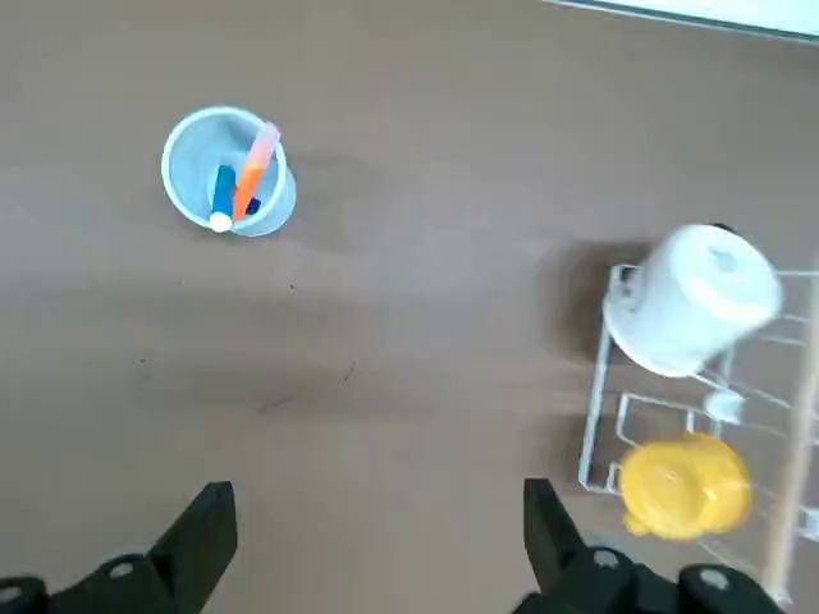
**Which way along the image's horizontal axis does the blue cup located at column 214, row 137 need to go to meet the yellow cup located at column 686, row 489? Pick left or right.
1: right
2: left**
1

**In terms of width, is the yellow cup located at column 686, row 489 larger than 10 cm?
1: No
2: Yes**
1

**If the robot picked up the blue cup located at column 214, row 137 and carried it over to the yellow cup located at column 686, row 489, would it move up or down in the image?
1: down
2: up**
1

